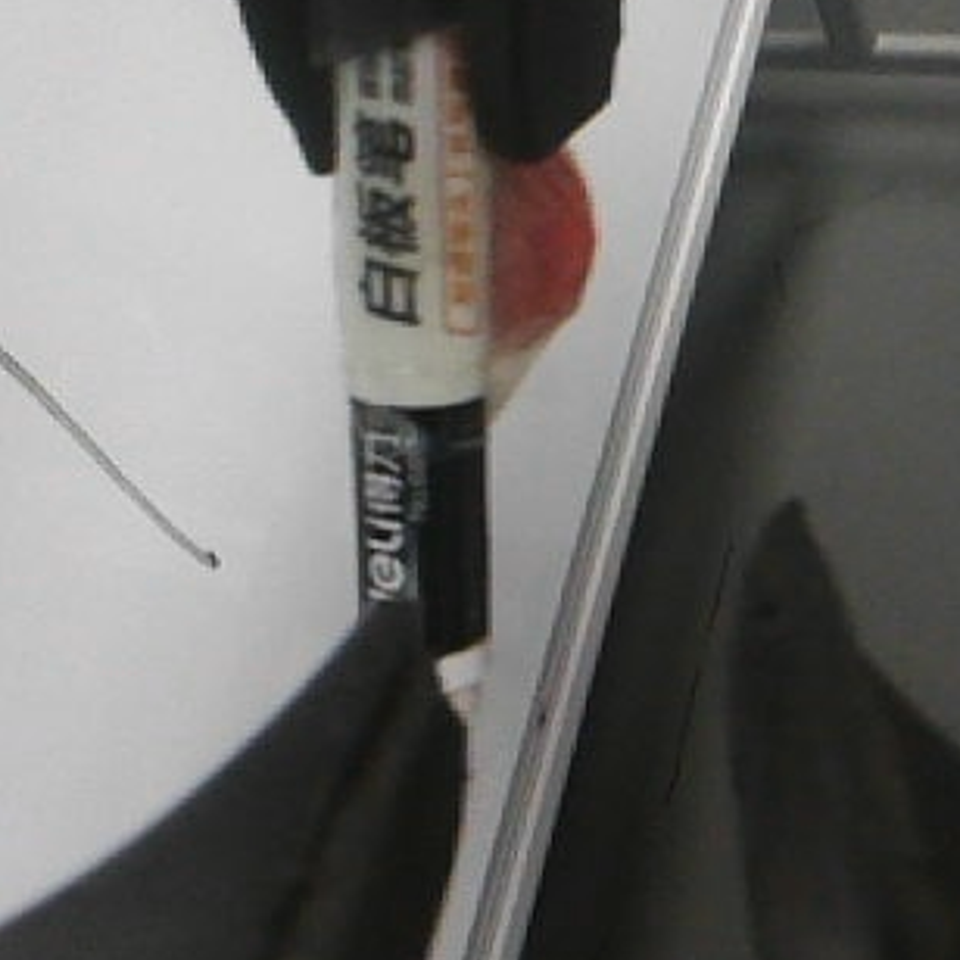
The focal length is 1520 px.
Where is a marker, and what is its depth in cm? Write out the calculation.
Pixel: (412, 185)
Endpoints: (347, 345), (487, 345)
Apparent span = 487 - 347 = 140 px
True span ≈ 1.4 cm
Depth = focal length * true span / apparent span = 1520 * 1.4 / 140 = 15.2 cm
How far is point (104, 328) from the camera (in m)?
0.388
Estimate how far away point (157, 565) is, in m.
0.392
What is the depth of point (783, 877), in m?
0.104
